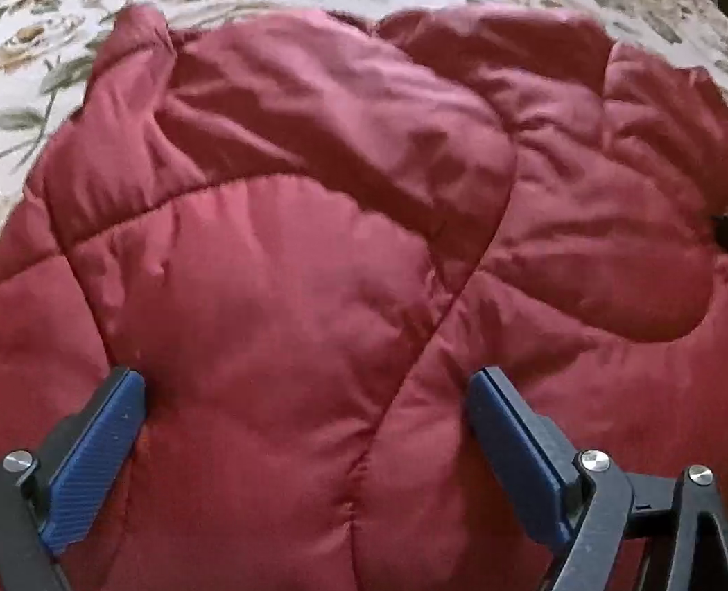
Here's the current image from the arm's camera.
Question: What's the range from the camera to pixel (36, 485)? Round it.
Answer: approx. 0.06 m

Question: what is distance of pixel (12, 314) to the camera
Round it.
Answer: approx. 0.10 m

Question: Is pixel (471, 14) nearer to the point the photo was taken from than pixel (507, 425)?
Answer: no

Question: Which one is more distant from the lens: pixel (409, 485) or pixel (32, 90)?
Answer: pixel (32, 90)

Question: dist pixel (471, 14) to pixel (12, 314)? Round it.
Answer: approx. 0.24 m

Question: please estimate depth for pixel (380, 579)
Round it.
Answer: approx. 0.09 m

